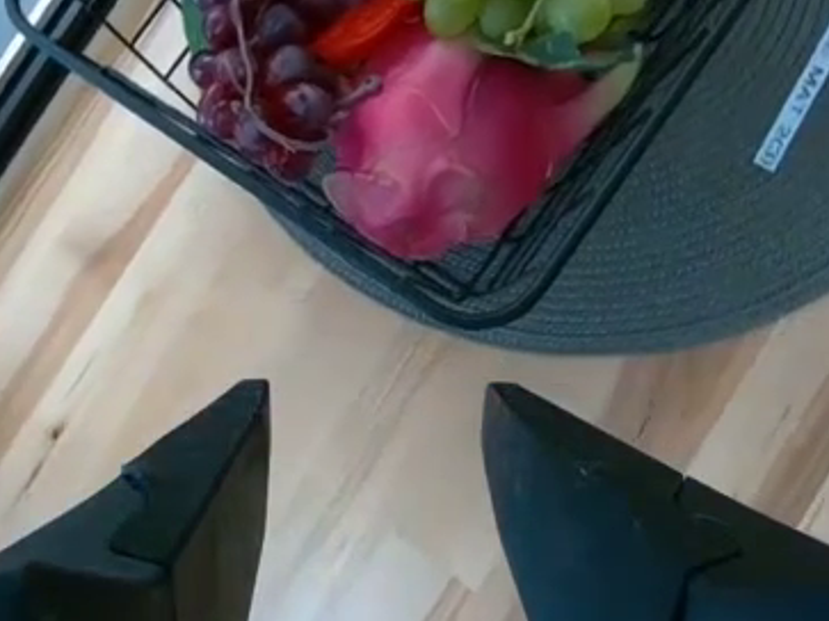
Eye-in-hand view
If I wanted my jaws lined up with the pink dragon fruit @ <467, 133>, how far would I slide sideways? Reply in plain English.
That's 4.0 centimeters to the right.
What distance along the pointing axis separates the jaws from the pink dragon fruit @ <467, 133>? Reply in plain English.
Something like 16.7 centimeters.
